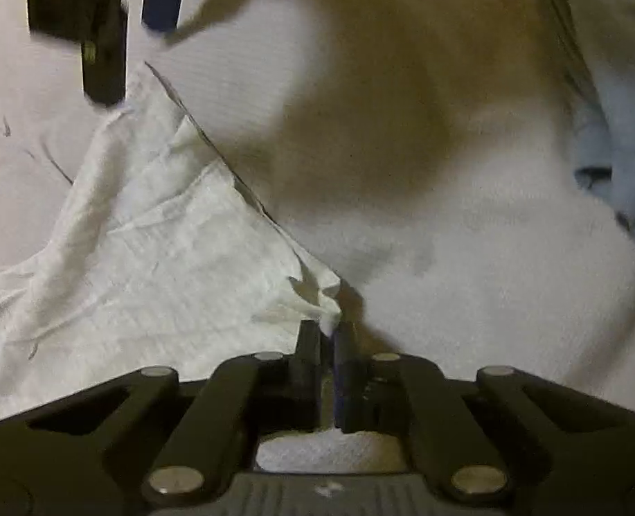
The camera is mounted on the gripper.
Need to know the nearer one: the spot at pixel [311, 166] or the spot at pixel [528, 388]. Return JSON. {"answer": "spot at pixel [528, 388]"}
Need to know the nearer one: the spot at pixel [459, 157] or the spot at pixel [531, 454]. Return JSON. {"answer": "spot at pixel [531, 454]"}
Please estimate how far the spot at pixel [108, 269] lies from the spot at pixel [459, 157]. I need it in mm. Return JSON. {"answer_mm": 165}
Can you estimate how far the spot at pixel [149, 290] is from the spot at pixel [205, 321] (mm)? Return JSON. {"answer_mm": 35}
